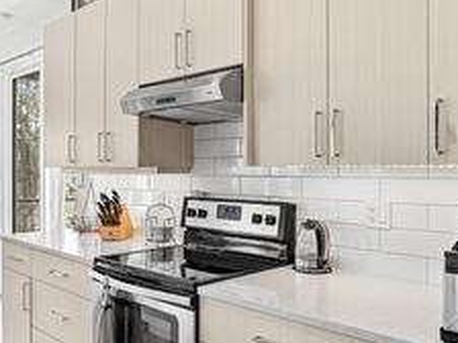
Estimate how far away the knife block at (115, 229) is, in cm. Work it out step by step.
Edge pixels: (122, 206), (122, 241)
Real size: about 20.6 cm
Apparent size = 241 - 206 = 35 px
Focal length: about 530 px
Distance from the camera = focal length * real size / apparent size = 530 * 20.6 / 35 = 311.9 cm
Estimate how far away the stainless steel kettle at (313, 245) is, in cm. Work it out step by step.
Edge pixels: (312, 218), (312, 273)
Real size: about 22.6 cm
Apparent size = 273 - 218 = 55 px
Distance from the camera = focal length * real size / apparent size = 530 * 22.6 / 55 = 217.8 cm
